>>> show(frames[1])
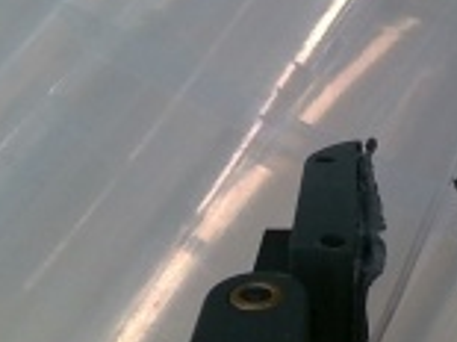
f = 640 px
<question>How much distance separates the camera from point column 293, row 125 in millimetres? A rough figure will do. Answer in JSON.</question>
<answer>{"result_mm": 310}</answer>
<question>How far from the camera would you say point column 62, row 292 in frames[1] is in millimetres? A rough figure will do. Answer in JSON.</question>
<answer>{"result_mm": 320}</answer>
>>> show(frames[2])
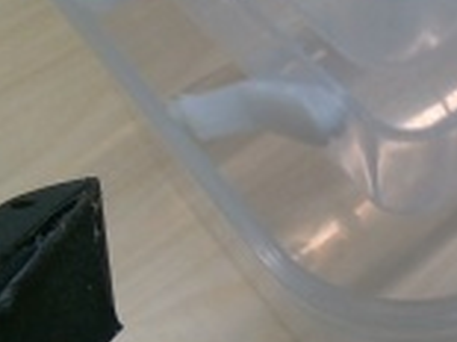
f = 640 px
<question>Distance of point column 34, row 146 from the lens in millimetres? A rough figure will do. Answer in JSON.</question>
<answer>{"result_mm": 296}</answer>
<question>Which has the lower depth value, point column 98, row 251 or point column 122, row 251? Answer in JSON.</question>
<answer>{"result": "point column 98, row 251"}</answer>
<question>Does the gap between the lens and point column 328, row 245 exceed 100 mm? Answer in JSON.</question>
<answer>{"result": true}</answer>
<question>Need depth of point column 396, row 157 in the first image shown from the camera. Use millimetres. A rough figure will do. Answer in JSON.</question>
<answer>{"result_mm": 282}</answer>
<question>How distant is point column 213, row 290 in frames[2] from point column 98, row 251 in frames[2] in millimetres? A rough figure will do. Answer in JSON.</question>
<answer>{"result_mm": 146}</answer>
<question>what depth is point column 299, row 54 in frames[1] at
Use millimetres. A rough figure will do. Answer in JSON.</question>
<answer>{"result_mm": 320}</answer>
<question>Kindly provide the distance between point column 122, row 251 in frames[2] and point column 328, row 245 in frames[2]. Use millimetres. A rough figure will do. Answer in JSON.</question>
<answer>{"result_mm": 78}</answer>
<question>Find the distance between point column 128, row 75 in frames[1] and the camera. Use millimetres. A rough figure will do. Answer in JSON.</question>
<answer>{"result_mm": 360}</answer>
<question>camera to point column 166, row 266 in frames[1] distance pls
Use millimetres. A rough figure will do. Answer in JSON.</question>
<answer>{"result_mm": 310}</answer>
